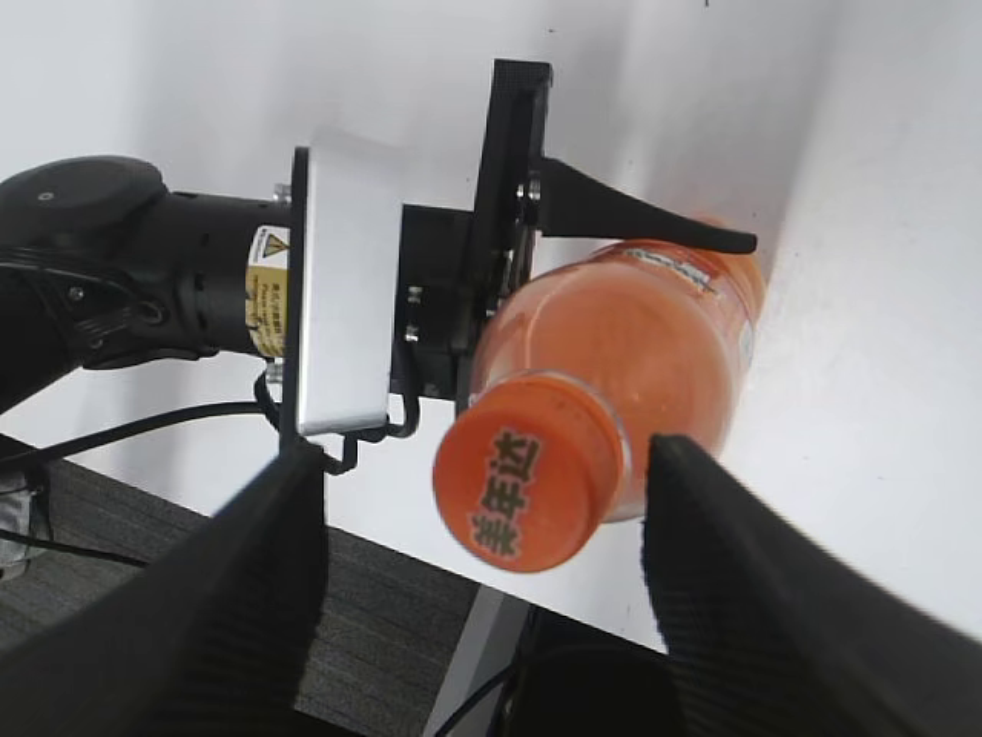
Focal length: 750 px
What's the cap's width?
=> 3.6 cm.
